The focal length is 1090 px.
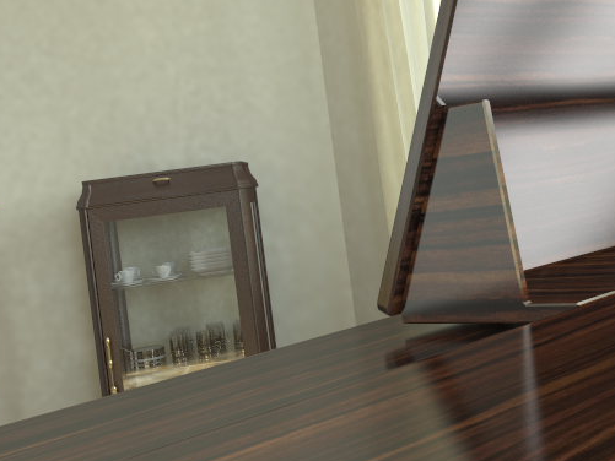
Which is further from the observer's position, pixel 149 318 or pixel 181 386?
pixel 149 318

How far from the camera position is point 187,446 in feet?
1.24

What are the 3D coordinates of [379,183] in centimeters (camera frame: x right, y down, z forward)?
(30, -20, 453)

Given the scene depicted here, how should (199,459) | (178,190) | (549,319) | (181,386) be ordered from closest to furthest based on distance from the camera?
(199,459), (549,319), (181,386), (178,190)

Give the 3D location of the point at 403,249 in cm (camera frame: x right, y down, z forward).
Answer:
(7, 1, 76)

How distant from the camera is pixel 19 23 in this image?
4.71 m

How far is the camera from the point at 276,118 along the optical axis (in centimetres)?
470

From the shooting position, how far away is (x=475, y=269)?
726mm

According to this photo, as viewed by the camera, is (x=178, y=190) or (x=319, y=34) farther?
(x=319, y=34)

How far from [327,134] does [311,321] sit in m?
0.81

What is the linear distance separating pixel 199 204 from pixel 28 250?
98 cm

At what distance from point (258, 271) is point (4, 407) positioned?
1365 millimetres

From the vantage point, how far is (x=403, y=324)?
0.82m

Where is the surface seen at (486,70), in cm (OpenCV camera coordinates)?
(13, -11, 75)

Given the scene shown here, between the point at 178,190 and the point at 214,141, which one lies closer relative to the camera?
the point at 178,190

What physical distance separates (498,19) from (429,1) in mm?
3251

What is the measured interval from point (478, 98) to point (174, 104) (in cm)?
404

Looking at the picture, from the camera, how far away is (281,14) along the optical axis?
468 centimetres

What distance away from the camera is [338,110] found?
15.3 ft

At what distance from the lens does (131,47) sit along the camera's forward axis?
4699mm

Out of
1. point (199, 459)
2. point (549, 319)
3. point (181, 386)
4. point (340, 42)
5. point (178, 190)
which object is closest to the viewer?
point (199, 459)

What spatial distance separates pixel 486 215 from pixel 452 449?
1.33ft

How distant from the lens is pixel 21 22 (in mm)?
4703
